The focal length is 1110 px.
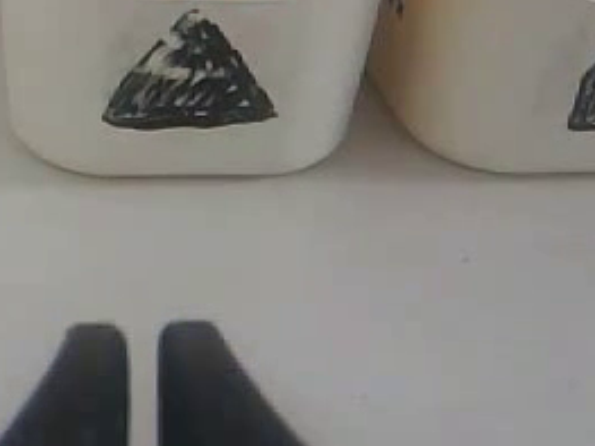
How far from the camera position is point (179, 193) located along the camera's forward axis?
0.488m

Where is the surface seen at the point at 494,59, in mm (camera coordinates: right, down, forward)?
(85, -71, 498)

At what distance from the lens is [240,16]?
44.3cm

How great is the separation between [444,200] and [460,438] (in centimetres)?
14.6

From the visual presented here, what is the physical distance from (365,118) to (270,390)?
0.670 ft

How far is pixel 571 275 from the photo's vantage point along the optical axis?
47.6 centimetres

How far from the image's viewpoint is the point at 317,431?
1.259 ft

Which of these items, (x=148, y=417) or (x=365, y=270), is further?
(x=365, y=270)

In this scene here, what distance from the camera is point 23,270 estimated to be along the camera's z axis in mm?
431

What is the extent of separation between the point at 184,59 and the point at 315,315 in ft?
0.380

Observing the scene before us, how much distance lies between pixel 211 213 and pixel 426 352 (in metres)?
0.111

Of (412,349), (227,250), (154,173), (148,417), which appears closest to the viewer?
(148,417)

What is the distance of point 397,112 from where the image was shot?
555 millimetres

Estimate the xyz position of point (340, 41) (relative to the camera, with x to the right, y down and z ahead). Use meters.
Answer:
(0.018, -0.076, 0.473)

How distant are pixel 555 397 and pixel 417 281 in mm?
71

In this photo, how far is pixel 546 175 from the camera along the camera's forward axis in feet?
1.769

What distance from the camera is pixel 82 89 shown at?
17.87 inches

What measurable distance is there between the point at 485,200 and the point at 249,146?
0.109 metres

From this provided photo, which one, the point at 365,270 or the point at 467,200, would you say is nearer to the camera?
the point at 365,270

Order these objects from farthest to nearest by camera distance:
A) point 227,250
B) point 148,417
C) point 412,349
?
point 227,250 > point 412,349 > point 148,417

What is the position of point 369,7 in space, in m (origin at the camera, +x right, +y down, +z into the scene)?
(0.031, -0.092, 0.479)

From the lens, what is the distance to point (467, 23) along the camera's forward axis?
19.51 inches

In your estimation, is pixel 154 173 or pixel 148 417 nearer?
pixel 148 417
